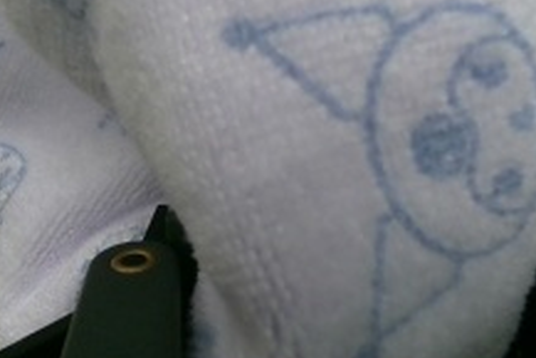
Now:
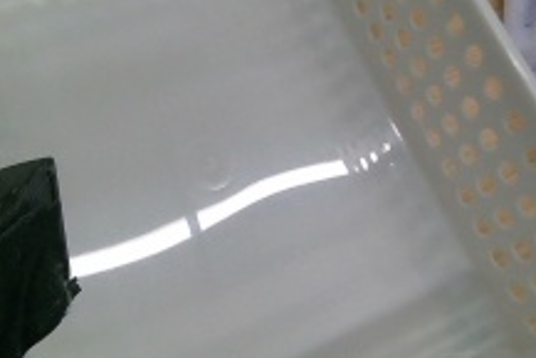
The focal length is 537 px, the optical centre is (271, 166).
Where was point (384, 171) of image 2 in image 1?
out of view
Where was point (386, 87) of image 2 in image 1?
hidden
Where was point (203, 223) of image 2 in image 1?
out of view
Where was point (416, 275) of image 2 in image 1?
out of view
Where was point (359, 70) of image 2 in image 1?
hidden
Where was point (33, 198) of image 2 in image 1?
on the gripper
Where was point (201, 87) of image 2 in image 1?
out of view
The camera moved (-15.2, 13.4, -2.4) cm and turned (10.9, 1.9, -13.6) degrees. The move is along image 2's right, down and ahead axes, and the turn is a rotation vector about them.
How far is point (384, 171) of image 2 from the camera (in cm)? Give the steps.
Match in image 1: out of view, so can't triangulate
Estimated depth ≈ 25.9 cm
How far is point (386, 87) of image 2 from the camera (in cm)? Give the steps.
Match in image 1: hidden, so can't triangulate
Estimated depth ≈ 26.9 cm
